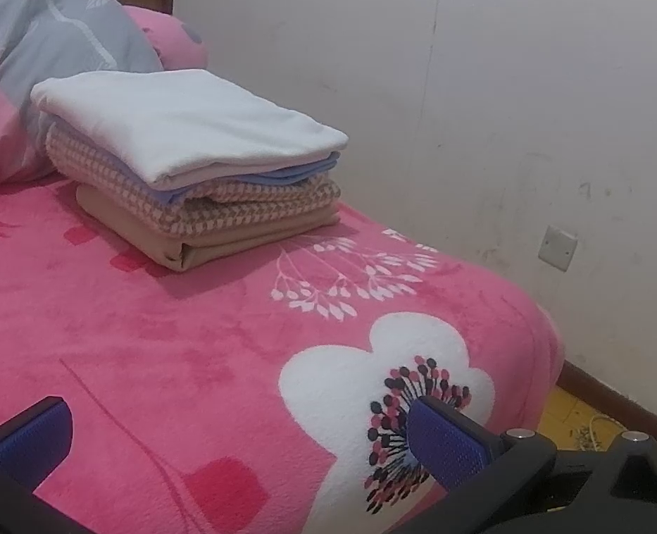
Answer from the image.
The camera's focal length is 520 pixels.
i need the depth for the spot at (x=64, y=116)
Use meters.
Roughly 0.494 meters.
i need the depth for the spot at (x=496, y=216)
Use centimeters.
Maybe 131.1 centimeters.
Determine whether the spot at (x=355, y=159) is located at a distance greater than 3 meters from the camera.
no
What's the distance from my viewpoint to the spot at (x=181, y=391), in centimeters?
The depth is 35.2 centimeters.
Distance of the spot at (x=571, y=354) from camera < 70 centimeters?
no
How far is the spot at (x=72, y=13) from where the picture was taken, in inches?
That's 26.7 inches.
